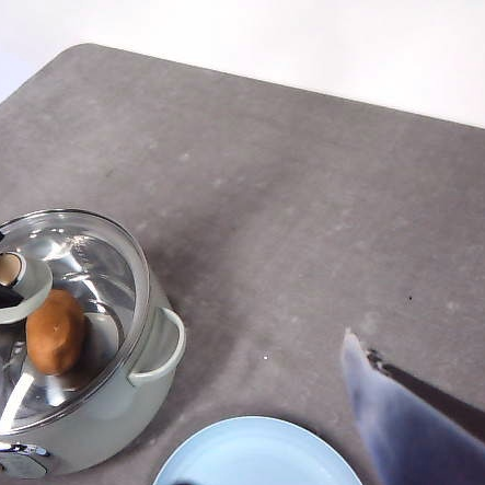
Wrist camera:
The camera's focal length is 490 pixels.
Pointing the fingers straight at the light-blue plate at (270,471) calls for a shift of 0.087 m to the right and 0.271 m down.
Straight-line range from the fingertips to the orange-brown potato at (56,323): 0.371 m.
The remaining forward travel before the fingers are even with the light-blue plate at (270,471) is 0.238 m.
